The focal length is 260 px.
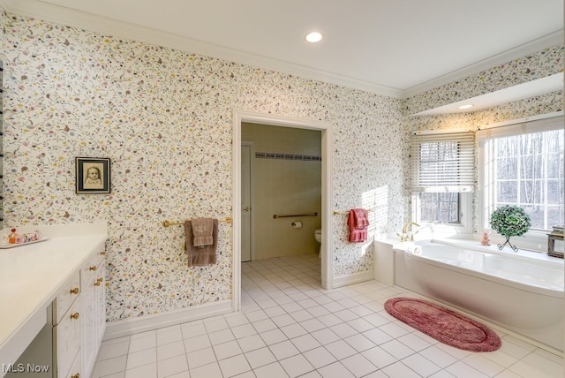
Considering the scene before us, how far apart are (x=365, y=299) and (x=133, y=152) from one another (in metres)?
2.78

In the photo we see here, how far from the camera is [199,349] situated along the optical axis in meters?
2.02

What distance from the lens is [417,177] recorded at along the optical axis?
3641mm

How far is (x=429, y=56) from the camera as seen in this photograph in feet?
8.57

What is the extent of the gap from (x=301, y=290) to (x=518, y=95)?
10.6ft

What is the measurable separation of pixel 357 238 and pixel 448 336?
131 cm

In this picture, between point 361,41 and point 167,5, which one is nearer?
point 167,5

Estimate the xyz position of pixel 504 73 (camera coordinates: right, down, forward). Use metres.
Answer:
(2.22, -1.15, 2.58)

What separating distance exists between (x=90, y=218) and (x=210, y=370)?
1.49m

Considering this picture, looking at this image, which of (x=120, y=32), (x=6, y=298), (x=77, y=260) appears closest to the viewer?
(x=6, y=298)

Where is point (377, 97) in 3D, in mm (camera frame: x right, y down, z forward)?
(1271, -1224, 3449)

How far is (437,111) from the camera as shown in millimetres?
3420

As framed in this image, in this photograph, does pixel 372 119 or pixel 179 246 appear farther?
pixel 372 119

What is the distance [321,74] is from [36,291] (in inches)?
118

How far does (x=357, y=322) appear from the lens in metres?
2.40

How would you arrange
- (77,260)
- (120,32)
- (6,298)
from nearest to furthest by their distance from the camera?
(6,298) → (77,260) → (120,32)

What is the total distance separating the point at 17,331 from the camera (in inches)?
30.1

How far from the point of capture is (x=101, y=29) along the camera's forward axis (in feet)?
6.83

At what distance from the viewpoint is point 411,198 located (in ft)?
12.1

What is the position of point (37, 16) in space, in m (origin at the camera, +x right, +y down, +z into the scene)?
(-1.82, -1.28, 1.91)

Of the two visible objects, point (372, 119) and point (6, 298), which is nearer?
point (6, 298)

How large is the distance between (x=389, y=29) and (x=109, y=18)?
229 centimetres

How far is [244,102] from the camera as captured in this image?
2635 mm
